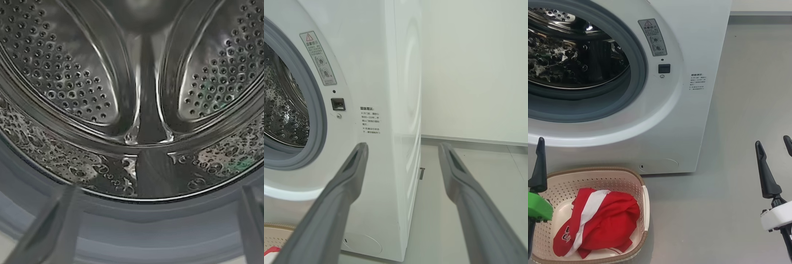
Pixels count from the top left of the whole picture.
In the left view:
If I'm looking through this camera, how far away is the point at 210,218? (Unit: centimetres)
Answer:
30.0 centimeters
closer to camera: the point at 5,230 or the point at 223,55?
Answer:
the point at 5,230
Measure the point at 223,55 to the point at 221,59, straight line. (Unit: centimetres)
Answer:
0.7 centimeters
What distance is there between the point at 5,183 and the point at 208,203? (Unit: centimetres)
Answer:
15.6 centimeters
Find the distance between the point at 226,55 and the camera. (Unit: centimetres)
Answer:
59.7 centimeters
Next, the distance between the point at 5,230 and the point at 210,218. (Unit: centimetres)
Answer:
15.8 centimeters
